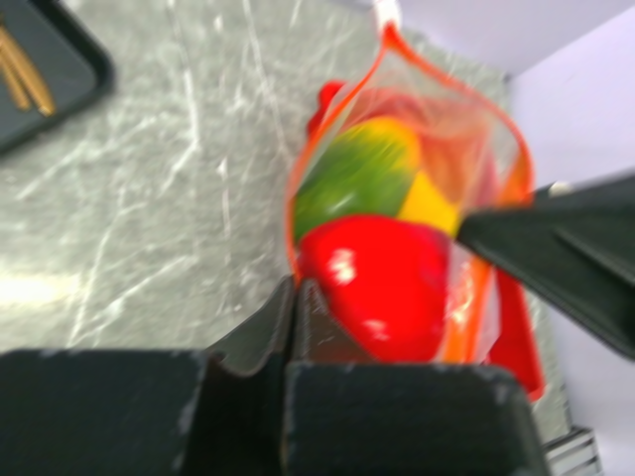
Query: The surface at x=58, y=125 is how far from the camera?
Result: approx. 37.8 cm
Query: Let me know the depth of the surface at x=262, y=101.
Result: approx. 49.9 cm
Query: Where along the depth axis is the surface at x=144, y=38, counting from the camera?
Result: approx. 43.9 cm
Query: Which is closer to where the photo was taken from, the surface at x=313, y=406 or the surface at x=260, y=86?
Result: the surface at x=313, y=406
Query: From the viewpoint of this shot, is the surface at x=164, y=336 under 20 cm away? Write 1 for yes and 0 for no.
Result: 0
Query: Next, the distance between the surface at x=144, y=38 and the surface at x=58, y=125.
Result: approx. 14.5 cm
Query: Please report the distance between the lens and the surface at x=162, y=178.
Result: approx. 41.7 cm
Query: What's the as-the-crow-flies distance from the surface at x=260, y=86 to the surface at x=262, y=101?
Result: approx. 2.1 cm
